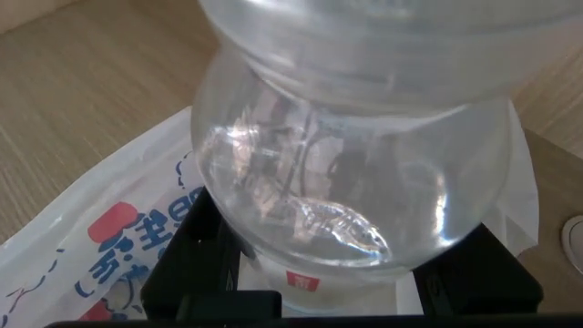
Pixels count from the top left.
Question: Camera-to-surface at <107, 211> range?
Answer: 19.2 cm

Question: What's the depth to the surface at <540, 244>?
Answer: 24.6 cm

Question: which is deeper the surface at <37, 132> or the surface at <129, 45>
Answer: The surface at <129, 45>

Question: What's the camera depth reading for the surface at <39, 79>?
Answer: 30.8 cm

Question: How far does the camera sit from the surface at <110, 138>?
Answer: 27.7 cm

